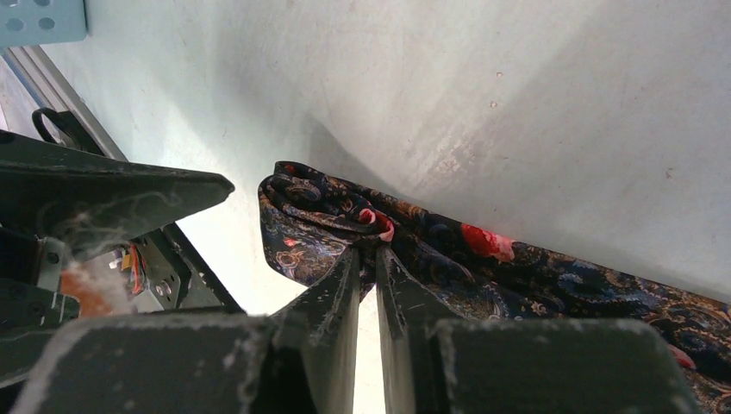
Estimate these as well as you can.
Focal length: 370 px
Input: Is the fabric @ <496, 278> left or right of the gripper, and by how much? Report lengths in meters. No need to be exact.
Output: 0.04 m right
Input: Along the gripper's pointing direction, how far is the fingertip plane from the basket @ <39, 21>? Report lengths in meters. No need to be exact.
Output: 0.15 m
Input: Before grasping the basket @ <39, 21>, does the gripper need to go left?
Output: yes
